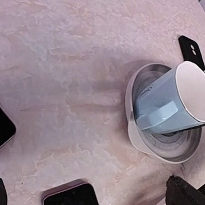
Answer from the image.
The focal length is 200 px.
Compute the lateral displacement of the white saucer seen at column 151, row 146 from the center of the fingertips.
a. right 10.9cm
b. left 10.9cm
a
How far should I advance the hand so its fingertips are level with the white saucer seen at column 151, row 146?
a. 17.1cm
b. 8.2cm
c. 11.8cm
a
